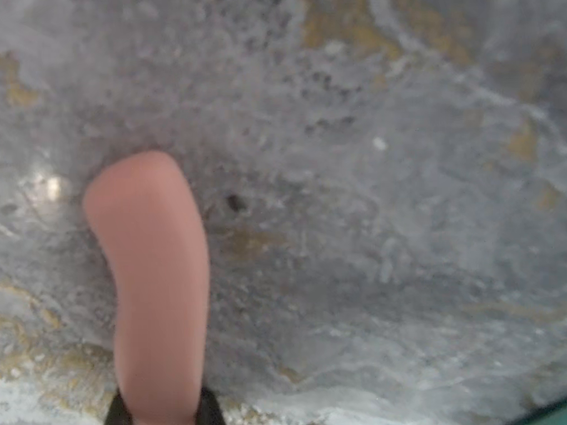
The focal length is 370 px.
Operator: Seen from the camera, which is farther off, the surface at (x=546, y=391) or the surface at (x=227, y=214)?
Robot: Comparing the surface at (x=227, y=214) and the surface at (x=546, y=391), the more distant object is the surface at (x=546, y=391).
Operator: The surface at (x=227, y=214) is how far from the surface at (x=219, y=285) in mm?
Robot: In the real scene, the surface at (x=219, y=285) and the surface at (x=227, y=214) are separated by 14 mm, point to point.
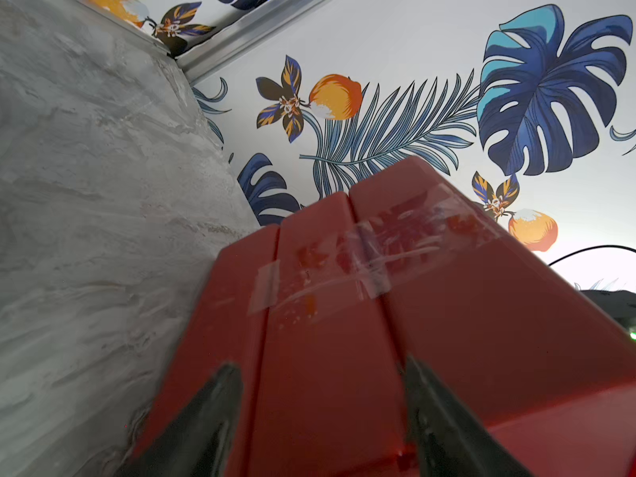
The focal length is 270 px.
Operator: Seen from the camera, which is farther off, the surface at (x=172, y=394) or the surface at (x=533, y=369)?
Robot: Comparing the surface at (x=533, y=369) and the surface at (x=172, y=394), the more distant object is the surface at (x=172, y=394).
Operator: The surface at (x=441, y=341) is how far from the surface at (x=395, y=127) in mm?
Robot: In the real scene, the surface at (x=395, y=127) and the surface at (x=441, y=341) are separated by 405 mm, point to point.
